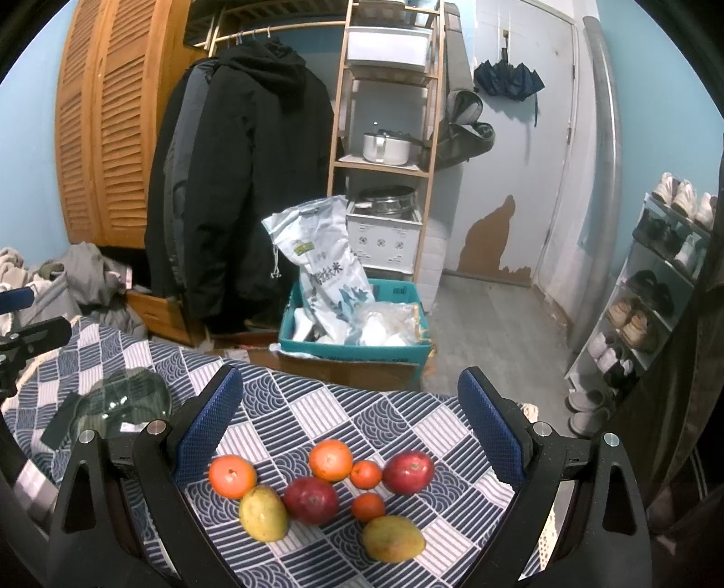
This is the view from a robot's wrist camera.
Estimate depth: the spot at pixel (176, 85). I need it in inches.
Approximately 19.4 in.
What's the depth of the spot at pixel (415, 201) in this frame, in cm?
The depth is 90.7 cm.
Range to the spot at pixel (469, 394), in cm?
About 10.1 cm.
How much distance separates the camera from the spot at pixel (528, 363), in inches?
About 43.1 in from the camera.
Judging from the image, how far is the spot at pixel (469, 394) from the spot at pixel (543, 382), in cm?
About 121.6 cm apart.
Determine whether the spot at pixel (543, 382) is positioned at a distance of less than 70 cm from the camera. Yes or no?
no
